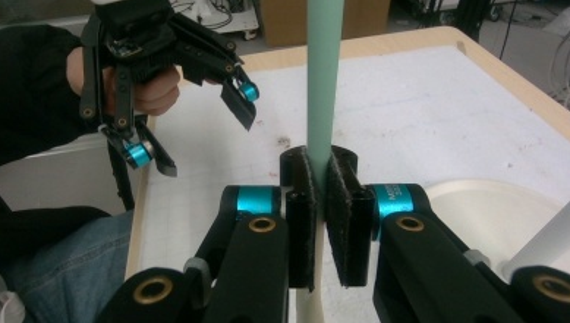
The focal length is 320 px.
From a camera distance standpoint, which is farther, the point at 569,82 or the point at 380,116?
the point at 569,82

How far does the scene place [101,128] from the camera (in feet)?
0.72

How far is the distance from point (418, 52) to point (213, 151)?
0.39 m

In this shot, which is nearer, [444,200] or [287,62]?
[444,200]

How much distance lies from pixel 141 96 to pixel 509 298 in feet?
0.95

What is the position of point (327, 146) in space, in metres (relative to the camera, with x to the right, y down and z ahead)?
(0.013, -0.005, 0.097)

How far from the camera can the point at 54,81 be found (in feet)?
0.99

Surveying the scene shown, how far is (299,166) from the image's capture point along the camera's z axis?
9.6cm

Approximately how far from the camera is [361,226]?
78 millimetres

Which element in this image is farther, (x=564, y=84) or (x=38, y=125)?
(x=564, y=84)

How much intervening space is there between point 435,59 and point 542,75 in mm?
1524

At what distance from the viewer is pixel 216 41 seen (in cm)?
25.6

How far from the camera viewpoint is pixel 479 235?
0.29 meters

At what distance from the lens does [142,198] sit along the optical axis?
0.35 metres

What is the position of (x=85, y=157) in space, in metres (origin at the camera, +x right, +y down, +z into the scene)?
(-0.863, -0.016, 1.365)

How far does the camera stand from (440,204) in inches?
12.47

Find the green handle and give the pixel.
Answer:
(324, 74)

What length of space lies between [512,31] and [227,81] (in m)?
2.31
